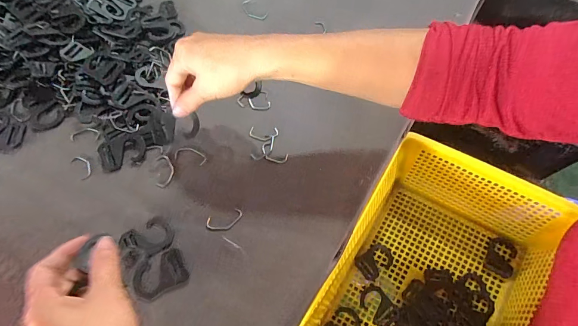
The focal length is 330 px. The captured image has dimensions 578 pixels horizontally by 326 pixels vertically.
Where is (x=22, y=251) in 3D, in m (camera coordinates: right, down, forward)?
(-0.268, 0.089, 0.335)

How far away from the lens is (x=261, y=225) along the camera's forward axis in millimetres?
346

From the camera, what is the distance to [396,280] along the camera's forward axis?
44.9 cm

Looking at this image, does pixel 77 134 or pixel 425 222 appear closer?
pixel 77 134

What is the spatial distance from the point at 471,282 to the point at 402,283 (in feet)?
0.293

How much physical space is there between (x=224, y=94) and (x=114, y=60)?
0.622 ft

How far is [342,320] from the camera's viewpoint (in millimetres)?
433

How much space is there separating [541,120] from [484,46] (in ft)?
0.244

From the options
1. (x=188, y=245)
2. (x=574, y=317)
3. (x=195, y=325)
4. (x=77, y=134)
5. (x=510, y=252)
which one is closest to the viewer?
(x=574, y=317)

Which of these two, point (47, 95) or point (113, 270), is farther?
point (47, 95)

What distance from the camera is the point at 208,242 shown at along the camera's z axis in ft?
1.105

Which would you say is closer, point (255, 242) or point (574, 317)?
point (574, 317)

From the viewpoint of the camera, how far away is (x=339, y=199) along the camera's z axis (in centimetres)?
36.3

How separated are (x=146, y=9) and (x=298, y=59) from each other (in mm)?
314

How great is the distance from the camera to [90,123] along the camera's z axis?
15.43 inches

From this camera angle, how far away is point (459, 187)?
45.0 centimetres

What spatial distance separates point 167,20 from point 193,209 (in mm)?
288

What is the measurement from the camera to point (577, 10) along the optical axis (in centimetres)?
67.6

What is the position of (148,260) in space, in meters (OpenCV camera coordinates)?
(-0.137, 0.095, 0.325)

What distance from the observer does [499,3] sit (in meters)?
0.690

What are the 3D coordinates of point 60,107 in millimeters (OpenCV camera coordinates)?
(-276, -67, 402)

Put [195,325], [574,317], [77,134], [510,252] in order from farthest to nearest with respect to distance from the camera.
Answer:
[510,252]
[77,134]
[195,325]
[574,317]

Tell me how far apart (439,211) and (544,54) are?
277mm
